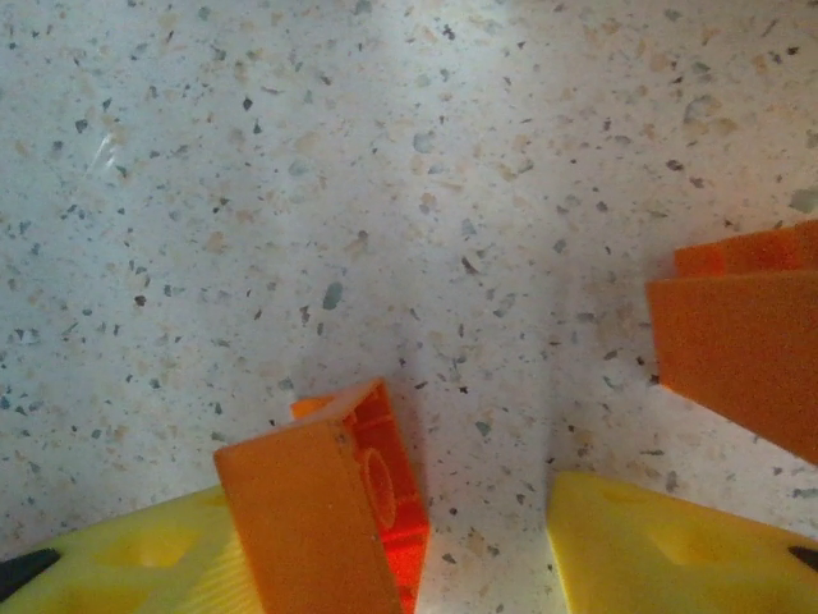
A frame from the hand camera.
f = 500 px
- Going straight to the paler orange block seen at x=327, y=511 from the orange sloped brick seen at x=734, y=335, does the wrist move toward the image's left or right side? Answer in JSON.
- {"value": "left"}
- Would it be wrong to deny that the orange sloped brick seen at x=734, y=335 is to the right of the paler orange block seen at x=327, y=511, from the camera's perspective? Answer in JSON.
- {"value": "yes"}
